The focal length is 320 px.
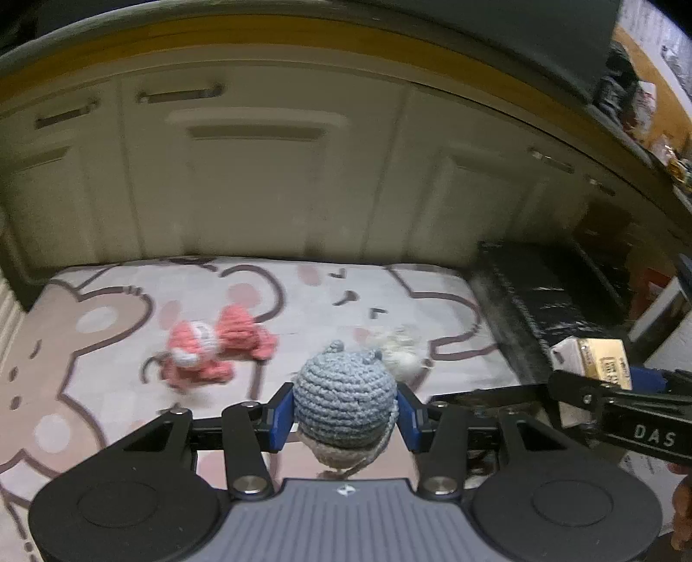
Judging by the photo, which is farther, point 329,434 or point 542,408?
point 542,408

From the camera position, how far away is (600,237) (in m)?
0.54

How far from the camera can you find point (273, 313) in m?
0.41

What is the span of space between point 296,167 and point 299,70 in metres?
0.13

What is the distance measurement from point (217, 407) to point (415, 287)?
1.116 ft

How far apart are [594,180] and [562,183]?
0.263ft

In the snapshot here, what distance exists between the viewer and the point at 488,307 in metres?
0.48

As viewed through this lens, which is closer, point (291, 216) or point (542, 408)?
point (542, 408)

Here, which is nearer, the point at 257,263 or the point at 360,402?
the point at 360,402

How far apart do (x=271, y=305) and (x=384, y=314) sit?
0.510 ft

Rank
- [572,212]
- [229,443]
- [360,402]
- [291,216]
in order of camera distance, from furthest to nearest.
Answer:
[572,212] → [291,216] → [360,402] → [229,443]

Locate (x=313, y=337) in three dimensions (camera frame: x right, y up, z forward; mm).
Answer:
(-39, -29, 400)

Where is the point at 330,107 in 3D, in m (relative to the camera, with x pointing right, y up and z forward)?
(-0.017, 0.246, 0.326)

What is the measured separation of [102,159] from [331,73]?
31.2 cm

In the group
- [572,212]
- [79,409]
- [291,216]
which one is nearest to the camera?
[79,409]

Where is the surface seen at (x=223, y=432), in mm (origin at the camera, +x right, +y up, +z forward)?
(-35, -34, 83)

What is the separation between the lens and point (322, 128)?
13.62 inches

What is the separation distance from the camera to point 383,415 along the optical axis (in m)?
0.13

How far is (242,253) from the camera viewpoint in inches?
18.49

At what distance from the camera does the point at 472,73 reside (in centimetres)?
27.9

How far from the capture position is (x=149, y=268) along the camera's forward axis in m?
0.42

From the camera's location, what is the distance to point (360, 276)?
0.49 metres

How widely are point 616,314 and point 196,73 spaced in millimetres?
726
